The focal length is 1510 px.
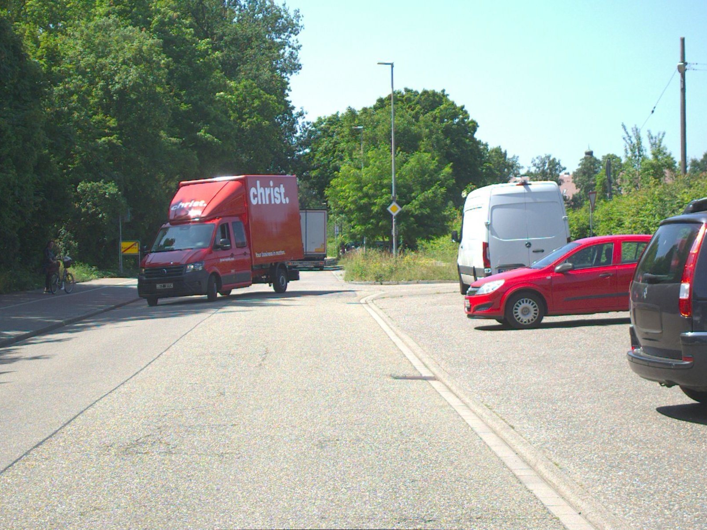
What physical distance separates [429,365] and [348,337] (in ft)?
15.6

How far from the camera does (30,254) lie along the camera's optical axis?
5604 centimetres

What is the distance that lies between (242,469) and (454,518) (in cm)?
222

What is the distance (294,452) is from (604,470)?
2.34m

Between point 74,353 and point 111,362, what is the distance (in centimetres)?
235

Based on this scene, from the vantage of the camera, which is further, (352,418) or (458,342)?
(458,342)

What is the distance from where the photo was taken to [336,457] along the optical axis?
10800 millimetres

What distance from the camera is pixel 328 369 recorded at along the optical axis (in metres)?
18.5

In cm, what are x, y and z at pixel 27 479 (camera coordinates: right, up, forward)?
(-214, -140, 991)

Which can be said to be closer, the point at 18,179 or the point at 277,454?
the point at 277,454

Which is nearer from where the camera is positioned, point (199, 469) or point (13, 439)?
point (199, 469)

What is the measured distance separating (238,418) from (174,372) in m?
4.73

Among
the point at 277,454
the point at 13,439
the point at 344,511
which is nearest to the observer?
the point at 344,511

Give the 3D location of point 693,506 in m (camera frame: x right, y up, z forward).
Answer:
(1.93, -1.36, 8.64)

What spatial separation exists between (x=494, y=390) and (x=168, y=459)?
18.6 feet

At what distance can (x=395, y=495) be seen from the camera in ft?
30.4

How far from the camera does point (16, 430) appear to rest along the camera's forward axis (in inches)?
497

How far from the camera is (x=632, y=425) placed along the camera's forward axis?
1237cm

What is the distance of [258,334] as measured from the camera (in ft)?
80.5

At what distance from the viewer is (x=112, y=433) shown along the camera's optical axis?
12232 mm

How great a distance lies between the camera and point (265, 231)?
42.2 meters

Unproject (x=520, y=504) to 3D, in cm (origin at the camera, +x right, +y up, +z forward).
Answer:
(99, -141, 902)

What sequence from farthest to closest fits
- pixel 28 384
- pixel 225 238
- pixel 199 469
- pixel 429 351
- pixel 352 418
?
pixel 225 238 → pixel 429 351 → pixel 28 384 → pixel 352 418 → pixel 199 469
